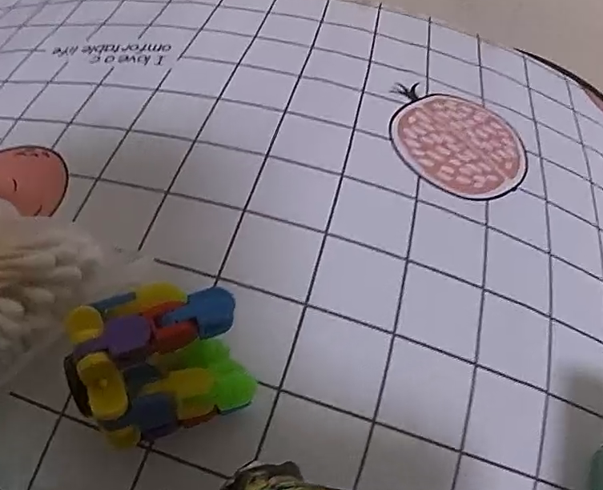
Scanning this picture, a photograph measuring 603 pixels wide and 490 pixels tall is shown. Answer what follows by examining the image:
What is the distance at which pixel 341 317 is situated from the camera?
14.8 cm

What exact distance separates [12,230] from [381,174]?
128 millimetres

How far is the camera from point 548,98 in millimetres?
238

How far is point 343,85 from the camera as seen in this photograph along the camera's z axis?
21.5 cm

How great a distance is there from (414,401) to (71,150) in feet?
0.508

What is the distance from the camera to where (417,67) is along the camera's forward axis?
0.762ft

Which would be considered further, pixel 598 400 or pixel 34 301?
pixel 598 400

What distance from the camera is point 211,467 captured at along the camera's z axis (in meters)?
0.118

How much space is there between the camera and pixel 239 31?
0.237 meters

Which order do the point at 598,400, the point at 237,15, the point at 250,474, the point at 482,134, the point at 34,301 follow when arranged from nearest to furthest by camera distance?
the point at 250,474 < the point at 34,301 < the point at 598,400 < the point at 482,134 < the point at 237,15

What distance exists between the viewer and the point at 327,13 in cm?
25.5

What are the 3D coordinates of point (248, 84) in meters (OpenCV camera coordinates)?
(-0.019, -0.071, 0.209)

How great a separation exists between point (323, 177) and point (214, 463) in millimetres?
107

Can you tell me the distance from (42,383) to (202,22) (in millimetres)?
200

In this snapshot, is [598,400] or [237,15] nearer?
[598,400]

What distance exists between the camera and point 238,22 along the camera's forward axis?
0.242 metres

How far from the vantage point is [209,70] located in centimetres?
21.4

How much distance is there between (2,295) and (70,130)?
9.5cm

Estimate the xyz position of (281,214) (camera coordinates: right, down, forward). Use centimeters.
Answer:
(-0.6, -1.0, 16.8)

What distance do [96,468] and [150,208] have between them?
0.293 ft

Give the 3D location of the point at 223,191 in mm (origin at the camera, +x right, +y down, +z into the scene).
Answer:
(-27, -19, 172)

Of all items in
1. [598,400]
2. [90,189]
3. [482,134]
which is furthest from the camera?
[482,134]

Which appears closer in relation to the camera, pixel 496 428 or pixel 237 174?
pixel 496 428
